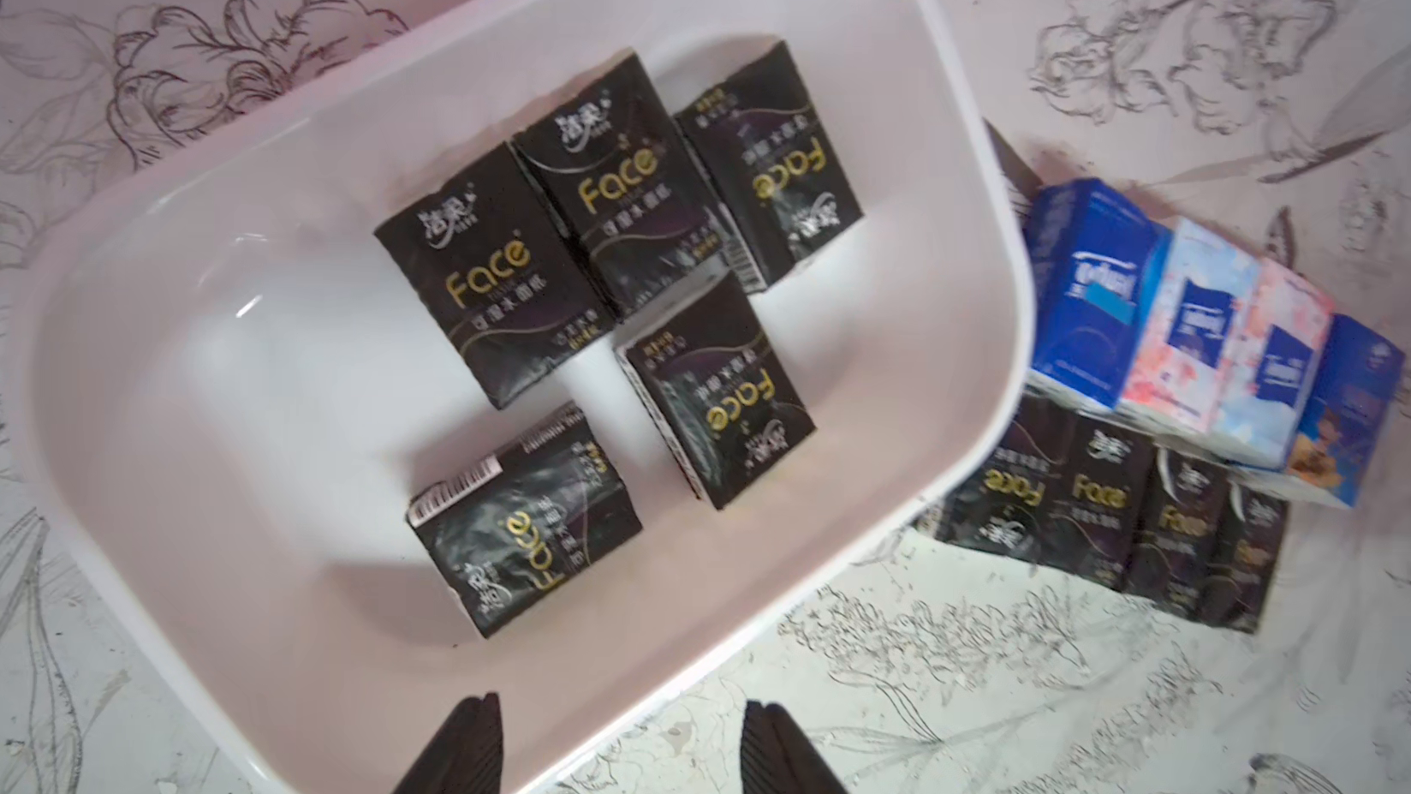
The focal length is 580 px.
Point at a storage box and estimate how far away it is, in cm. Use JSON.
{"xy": [204, 401], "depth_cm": 18.0}
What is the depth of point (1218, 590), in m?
0.259
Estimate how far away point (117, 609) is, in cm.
12.4
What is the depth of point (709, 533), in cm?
20.3
